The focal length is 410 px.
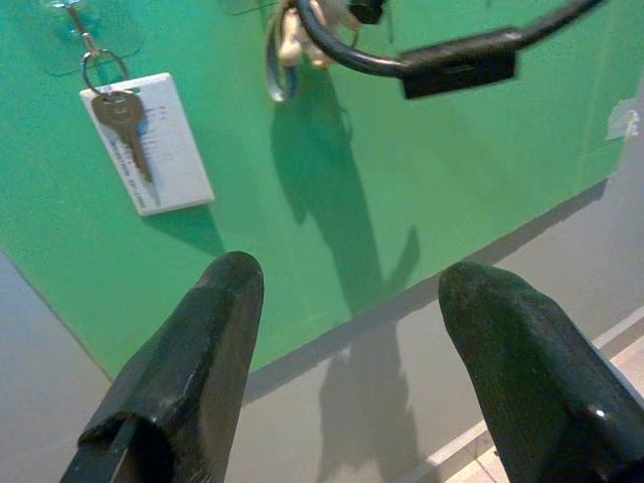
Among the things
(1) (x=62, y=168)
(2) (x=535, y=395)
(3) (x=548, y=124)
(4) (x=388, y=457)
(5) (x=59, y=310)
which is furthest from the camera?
(4) (x=388, y=457)

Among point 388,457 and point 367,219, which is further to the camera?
point 388,457

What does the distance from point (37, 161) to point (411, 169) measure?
26.9 cm

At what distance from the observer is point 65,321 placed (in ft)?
0.911

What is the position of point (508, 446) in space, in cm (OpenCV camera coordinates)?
(3.2, 3.7, 7.2)

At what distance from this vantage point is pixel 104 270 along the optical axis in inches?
10.64

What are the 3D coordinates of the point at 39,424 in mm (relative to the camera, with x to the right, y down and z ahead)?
(-221, 144, 318)

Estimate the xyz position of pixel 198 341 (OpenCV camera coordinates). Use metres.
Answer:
(-0.020, 0.016, 0.065)

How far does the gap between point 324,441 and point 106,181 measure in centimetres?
44.0

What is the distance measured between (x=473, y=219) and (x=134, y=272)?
329mm

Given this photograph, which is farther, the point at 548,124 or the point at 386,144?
the point at 548,124

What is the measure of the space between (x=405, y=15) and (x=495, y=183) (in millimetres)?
206

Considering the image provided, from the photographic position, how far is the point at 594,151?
485 mm

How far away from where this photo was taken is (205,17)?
9.14 inches

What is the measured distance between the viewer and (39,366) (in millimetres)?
292

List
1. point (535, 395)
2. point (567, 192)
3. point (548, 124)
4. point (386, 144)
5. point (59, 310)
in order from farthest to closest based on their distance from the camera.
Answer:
1. point (567, 192)
2. point (548, 124)
3. point (386, 144)
4. point (59, 310)
5. point (535, 395)

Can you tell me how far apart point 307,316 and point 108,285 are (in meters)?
0.171

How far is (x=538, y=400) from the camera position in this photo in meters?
0.064

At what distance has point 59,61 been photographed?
0.211 m

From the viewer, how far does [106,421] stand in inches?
2.23

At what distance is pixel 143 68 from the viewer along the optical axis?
0.229m

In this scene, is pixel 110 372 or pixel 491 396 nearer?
pixel 491 396
